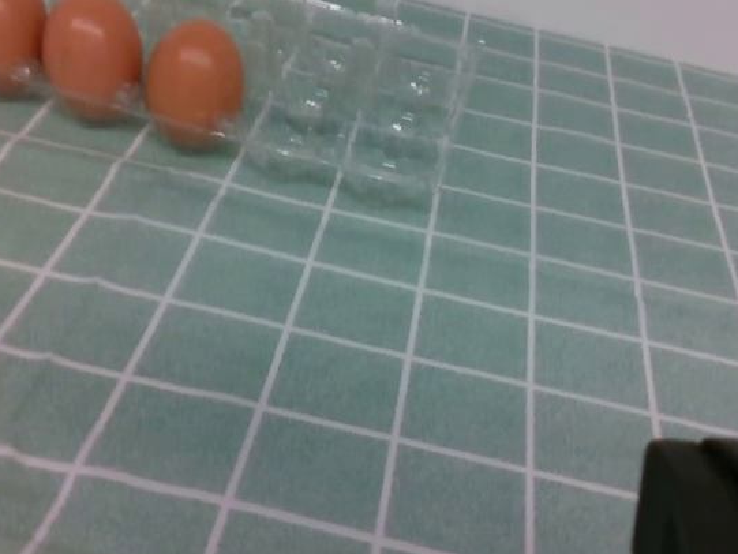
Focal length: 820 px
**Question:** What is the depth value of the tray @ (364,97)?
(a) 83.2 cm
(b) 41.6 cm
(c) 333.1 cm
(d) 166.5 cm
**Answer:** b

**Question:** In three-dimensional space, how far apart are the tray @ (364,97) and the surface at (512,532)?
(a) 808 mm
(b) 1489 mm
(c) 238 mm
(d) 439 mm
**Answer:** c

